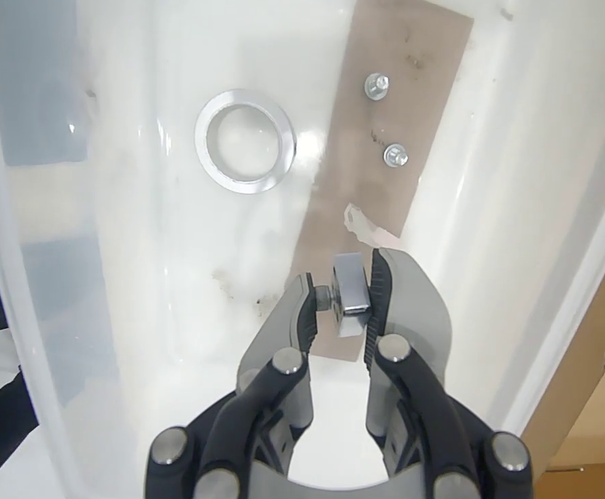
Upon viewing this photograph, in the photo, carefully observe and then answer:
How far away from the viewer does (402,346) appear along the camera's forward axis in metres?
0.085

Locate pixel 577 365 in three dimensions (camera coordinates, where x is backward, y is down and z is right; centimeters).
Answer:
(-17.1, 6.9, 16.6)

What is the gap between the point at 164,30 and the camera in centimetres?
16.5

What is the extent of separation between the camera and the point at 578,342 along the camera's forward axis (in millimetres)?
173

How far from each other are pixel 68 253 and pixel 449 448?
0.732 feet

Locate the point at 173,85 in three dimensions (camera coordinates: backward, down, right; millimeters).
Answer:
(-172, -83, -63)

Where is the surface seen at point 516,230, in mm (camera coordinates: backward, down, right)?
(-197, -13, 140)

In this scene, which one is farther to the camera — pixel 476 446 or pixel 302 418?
pixel 302 418

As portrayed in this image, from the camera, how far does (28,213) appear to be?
19.2cm

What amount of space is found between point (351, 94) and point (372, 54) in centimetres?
2.1

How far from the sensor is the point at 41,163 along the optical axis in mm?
184

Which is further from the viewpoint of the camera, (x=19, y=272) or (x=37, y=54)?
(x=37, y=54)

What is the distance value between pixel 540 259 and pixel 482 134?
0.316ft

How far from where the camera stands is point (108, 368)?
0.753 ft

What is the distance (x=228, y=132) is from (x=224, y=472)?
15.8 centimetres

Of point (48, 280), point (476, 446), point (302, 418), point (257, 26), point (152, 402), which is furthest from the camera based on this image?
point (152, 402)

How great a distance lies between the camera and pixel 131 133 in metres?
0.180

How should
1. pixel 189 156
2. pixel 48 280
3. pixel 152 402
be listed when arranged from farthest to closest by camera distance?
pixel 152 402, pixel 48 280, pixel 189 156

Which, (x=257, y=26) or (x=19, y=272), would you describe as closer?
(x=19, y=272)

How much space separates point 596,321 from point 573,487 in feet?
0.702

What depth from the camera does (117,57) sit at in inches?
6.63

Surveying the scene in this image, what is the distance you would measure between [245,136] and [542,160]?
0.566 feet

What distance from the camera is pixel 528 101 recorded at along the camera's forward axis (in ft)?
0.564
